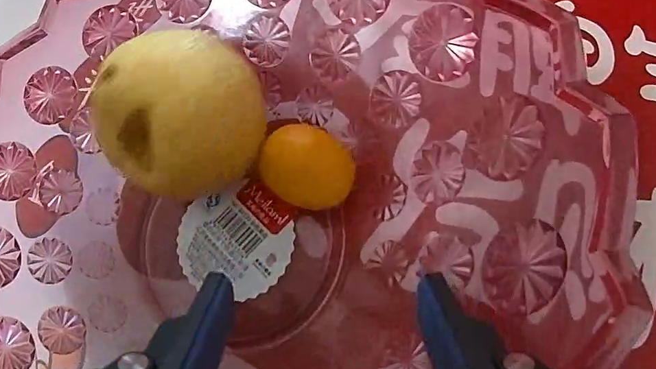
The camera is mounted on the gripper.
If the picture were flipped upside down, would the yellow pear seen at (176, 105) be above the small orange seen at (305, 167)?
No.
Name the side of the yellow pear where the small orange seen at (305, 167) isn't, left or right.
Left.
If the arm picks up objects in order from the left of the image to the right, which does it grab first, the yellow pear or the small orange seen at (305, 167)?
The yellow pear.
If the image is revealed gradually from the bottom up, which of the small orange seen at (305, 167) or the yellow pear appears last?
The yellow pear.
